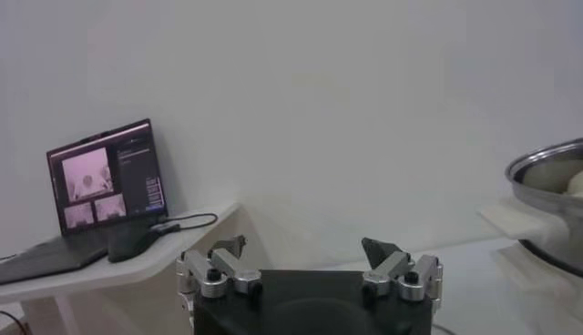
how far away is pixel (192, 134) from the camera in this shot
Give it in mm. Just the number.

746

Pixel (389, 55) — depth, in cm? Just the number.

62.8

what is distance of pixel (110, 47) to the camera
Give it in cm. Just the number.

75.9

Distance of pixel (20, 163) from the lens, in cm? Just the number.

87.3

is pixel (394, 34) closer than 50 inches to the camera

yes

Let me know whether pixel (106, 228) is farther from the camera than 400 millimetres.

yes

